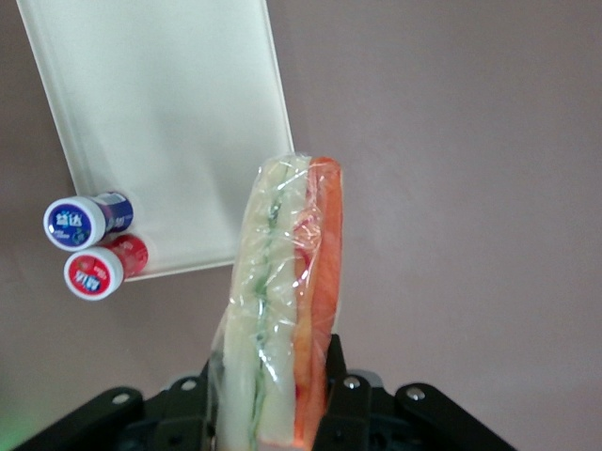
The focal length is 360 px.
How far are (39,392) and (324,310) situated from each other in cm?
55.1

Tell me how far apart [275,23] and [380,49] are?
121 mm

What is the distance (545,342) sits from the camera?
1.536 ft

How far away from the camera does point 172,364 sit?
489mm

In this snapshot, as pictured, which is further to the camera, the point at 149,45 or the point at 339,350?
the point at 149,45

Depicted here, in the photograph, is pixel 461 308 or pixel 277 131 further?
pixel 461 308

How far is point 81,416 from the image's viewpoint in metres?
0.095

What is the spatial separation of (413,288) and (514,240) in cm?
13.6

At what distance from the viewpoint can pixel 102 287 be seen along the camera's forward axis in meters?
0.378

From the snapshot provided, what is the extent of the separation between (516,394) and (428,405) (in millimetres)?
498

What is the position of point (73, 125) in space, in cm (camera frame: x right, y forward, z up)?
(-27.5, 42.7, 12.0)

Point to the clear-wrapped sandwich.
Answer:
[282, 302]

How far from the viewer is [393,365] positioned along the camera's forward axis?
480mm

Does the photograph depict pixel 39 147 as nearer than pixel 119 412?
No

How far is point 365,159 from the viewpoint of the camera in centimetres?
42.8

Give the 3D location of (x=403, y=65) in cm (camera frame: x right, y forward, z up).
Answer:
(11.0, 40.6, 18.1)

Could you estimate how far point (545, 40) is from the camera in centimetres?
39.7

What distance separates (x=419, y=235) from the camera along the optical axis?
0.444 m
